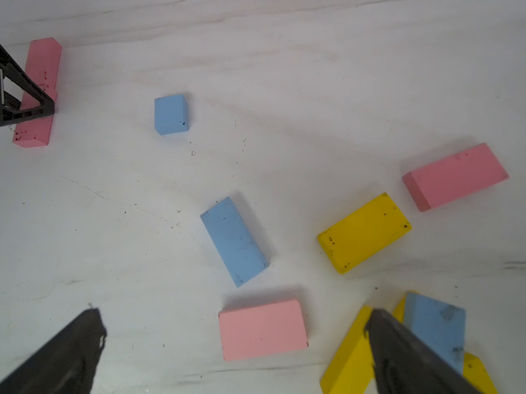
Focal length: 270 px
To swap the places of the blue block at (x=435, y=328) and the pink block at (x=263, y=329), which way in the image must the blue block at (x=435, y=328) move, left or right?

Left.

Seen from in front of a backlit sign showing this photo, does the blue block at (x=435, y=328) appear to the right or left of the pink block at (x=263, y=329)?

Right.

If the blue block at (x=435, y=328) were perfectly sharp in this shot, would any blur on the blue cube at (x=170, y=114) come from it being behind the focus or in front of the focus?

Behind the focus.

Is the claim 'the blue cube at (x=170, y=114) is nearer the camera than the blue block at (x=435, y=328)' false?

Yes.

